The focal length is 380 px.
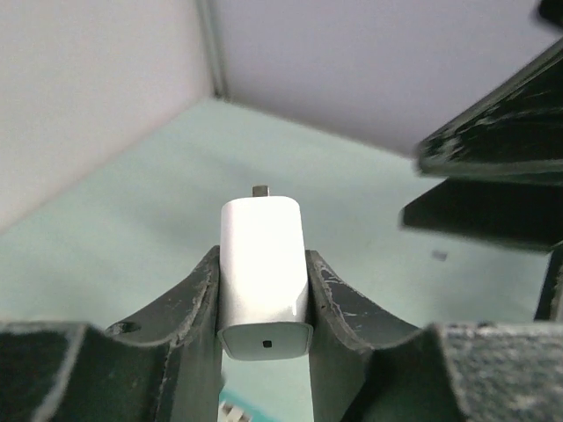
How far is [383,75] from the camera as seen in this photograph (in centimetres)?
65.3

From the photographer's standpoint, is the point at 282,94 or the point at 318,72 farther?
the point at 282,94

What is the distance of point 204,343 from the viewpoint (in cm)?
9.0

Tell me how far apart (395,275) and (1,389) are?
49.0 centimetres

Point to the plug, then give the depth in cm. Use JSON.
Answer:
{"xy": [265, 264], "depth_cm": 11.4}

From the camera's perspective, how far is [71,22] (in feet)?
1.862

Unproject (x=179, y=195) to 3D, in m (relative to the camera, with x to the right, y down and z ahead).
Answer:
(-0.168, -0.026, 0.622)

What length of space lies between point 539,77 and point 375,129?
602 millimetres

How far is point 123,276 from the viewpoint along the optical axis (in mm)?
510

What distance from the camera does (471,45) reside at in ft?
1.801

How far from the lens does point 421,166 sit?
146 mm

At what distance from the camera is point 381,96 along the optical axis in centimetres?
67.9

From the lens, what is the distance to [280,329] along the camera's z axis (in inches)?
4.28

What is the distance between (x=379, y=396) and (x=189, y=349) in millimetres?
37

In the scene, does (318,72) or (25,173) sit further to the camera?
(318,72)

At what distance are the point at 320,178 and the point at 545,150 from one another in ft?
1.633

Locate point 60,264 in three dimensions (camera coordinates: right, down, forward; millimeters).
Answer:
(-318, 76, 533)

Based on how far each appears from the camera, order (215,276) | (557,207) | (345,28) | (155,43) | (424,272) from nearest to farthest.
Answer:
(215,276) < (557,207) < (424,272) < (345,28) < (155,43)
